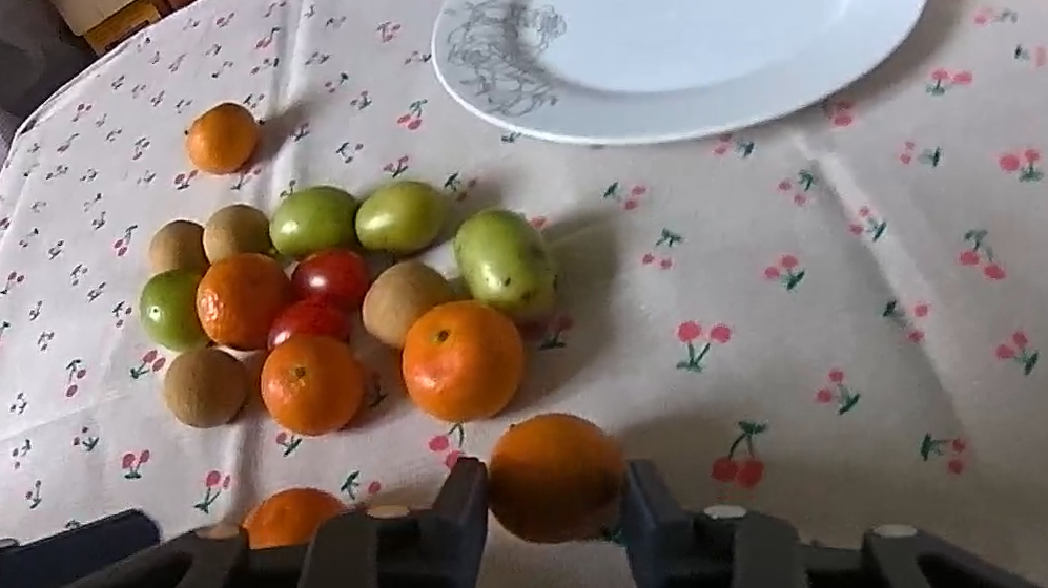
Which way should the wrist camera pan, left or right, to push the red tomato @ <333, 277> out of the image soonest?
Right.
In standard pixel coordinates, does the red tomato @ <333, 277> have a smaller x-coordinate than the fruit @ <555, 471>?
Yes.
